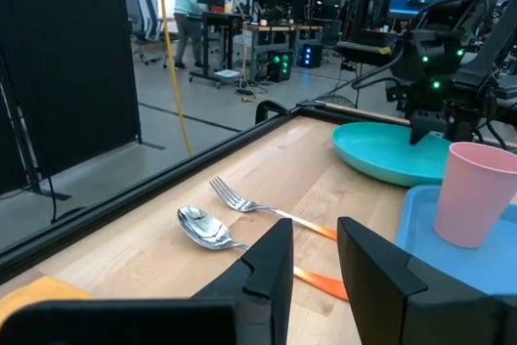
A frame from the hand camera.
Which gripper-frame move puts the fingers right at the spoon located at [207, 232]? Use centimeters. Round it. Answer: 9 left, 12 down, 19 forward
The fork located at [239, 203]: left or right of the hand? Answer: left
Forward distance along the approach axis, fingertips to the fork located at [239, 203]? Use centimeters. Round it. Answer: 27
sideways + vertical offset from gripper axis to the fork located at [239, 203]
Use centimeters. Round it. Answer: 7 left, 12 down
